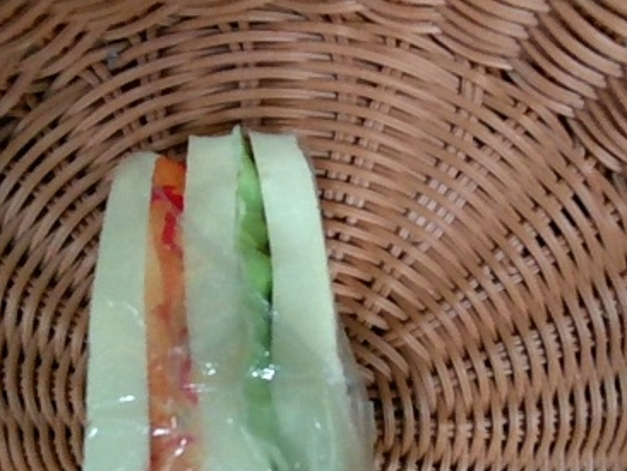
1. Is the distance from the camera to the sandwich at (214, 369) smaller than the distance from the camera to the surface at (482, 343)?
Yes.
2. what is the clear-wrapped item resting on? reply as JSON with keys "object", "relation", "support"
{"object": "clear-wrapped item", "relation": "on", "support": "brown wicker surface"}
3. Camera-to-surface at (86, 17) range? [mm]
About 157 mm.
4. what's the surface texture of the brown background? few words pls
woven, wicker-like strands
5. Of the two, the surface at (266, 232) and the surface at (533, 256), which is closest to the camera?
The surface at (266, 232).
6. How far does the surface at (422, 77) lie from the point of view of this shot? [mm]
About 164 mm.
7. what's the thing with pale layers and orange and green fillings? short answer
a wrapped sandwich, possibly a toy
